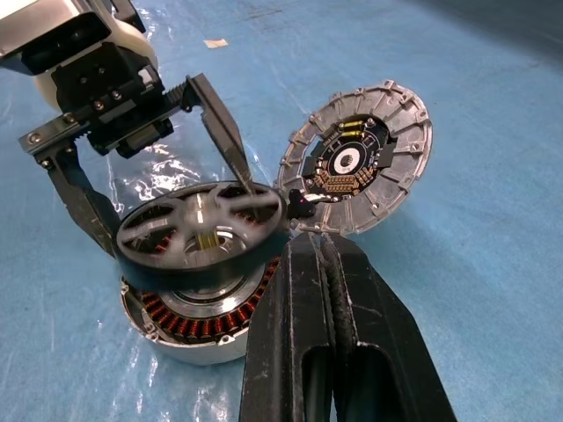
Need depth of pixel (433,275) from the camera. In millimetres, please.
199 millimetres
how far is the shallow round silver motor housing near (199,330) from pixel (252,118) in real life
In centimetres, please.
20.9 centimetres
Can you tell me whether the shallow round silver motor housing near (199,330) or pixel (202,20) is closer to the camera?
The shallow round silver motor housing near (199,330)
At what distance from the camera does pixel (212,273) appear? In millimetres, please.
136 millimetres
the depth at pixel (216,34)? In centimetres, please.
45.2 centimetres
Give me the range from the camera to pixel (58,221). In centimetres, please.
25.0 centimetres
